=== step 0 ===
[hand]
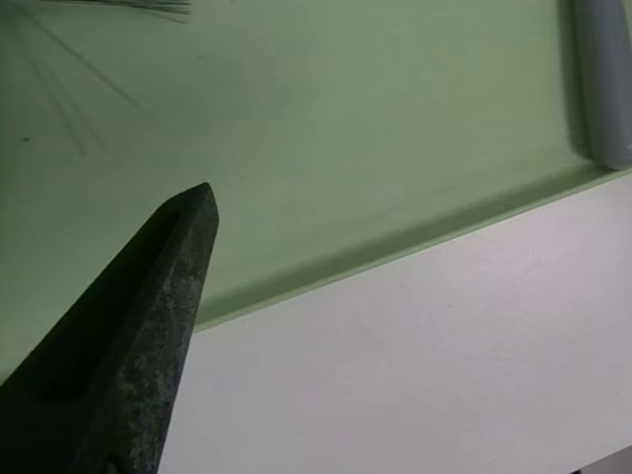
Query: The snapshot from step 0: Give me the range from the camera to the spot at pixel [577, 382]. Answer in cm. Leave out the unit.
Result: 29.4
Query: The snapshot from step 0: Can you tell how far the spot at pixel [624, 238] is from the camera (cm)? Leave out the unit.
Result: 28.3
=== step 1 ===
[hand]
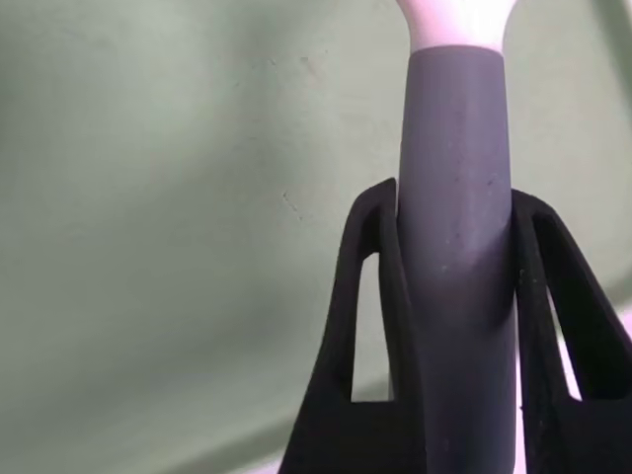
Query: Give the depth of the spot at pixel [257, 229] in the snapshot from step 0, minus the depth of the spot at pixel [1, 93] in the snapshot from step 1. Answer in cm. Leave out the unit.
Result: 5.1
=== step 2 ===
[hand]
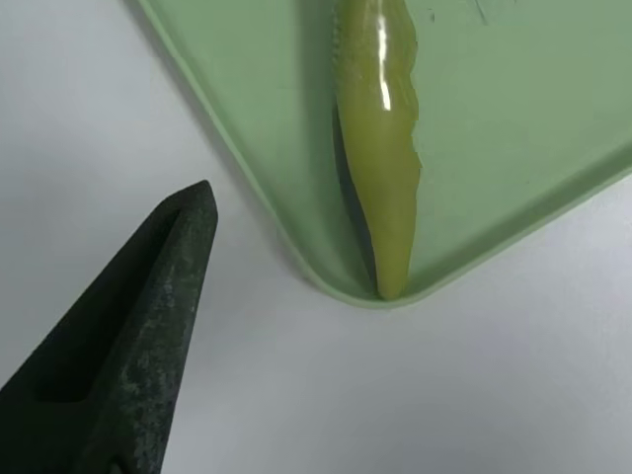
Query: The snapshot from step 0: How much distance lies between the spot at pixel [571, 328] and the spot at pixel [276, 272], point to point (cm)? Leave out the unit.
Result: 14.1
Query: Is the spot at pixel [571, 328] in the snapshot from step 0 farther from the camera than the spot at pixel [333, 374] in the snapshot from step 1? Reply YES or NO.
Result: YES
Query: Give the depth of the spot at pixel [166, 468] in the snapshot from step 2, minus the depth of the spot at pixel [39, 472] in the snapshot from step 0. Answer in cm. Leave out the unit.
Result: 18.5
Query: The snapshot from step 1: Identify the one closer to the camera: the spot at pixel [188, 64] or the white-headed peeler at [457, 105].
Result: white-headed peeler at [457, 105]
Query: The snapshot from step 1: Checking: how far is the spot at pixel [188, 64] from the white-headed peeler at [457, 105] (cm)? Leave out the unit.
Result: 12.3
